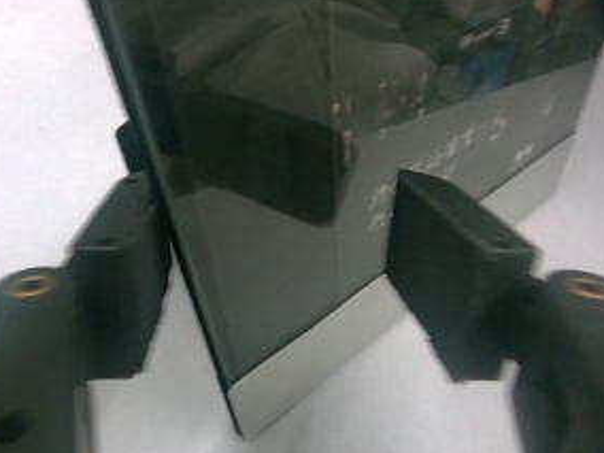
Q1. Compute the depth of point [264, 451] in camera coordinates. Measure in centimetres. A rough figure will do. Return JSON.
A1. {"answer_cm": 13}

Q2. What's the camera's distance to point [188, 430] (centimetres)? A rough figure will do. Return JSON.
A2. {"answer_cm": 13}

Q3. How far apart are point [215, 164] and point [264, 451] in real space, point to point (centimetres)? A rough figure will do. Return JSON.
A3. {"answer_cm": 9}

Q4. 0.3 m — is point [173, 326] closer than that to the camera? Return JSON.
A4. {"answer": true}

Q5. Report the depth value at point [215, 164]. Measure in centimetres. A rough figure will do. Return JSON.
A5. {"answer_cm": 8}

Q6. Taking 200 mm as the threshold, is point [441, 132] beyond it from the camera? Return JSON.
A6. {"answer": false}

